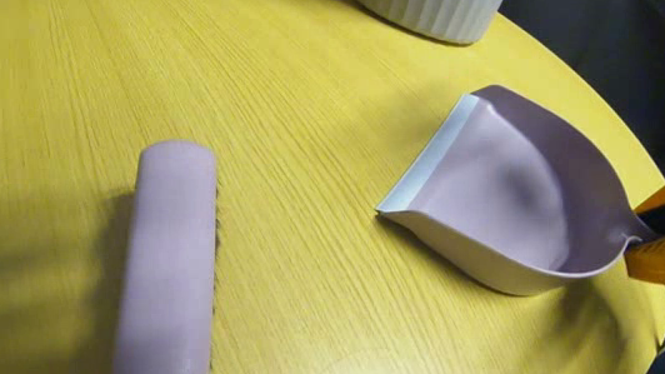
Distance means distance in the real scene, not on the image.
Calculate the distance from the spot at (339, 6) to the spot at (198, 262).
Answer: Around 37 centimetres.
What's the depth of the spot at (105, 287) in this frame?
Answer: Around 16 centimetres.
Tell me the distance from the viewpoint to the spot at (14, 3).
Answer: Around 30 centimetres.
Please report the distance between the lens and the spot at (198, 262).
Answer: Around 14 centimetres.
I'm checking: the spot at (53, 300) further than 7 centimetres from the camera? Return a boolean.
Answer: True
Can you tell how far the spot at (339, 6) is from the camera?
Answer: Around 41 centimetres.
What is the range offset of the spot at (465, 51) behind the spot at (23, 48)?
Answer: Around 17 centimetres.
